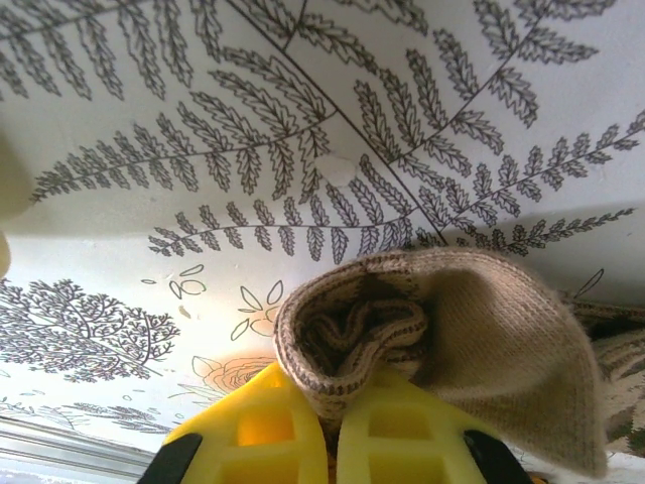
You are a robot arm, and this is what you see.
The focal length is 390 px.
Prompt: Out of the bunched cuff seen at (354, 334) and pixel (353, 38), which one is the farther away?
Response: the bunched cuff seen at (354, 334)

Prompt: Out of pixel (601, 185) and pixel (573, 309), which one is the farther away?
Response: pixel (573, 309)

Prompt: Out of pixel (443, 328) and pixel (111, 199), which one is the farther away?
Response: pixel (443, 328)

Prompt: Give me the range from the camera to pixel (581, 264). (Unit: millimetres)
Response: ~87 millimeters

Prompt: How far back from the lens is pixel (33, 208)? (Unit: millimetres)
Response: ~72 millimeters

